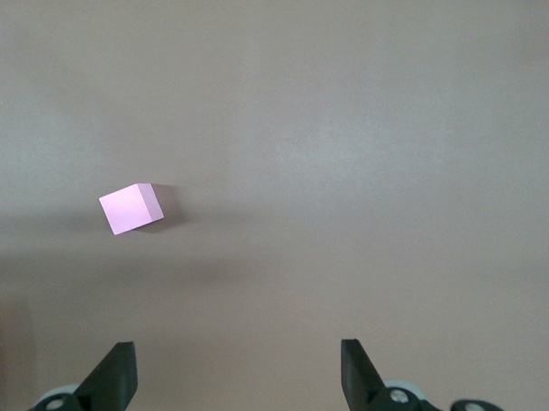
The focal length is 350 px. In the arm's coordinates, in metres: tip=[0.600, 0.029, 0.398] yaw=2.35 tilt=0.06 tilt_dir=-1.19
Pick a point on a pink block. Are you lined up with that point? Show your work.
Pink block: pixel (131, 207)
Spot straight below the gripper: (267, 231)
Offset right in the image ≈ -0.194 m
Offset up in the image ≈ 0.045 m
Image right, in the arm's axes = (cos(yaw), sin(yaw)) = (cos(2.35), sin(2.35)) = (-0.703, 0.711)
Image up, in the arm's axes = (-sin(yaw), cos(yaw)) = (-0.711, -0.703)
Move = offset right × image right + offset up × image up = -0.194 × (-0.703, 0.711) + 0.045 × (-0.711, -0.703) = (0.104, -0.170) m
Target = tip + move = (0.600, 0.029) + (0.104, -0.170) = (0.704, -0.141) m
Length of the move = √(0.104² + (-0.170)²) = 0.199 m
Lined up (within 0.02 m)? 0.199 ≥ 0.02, so no
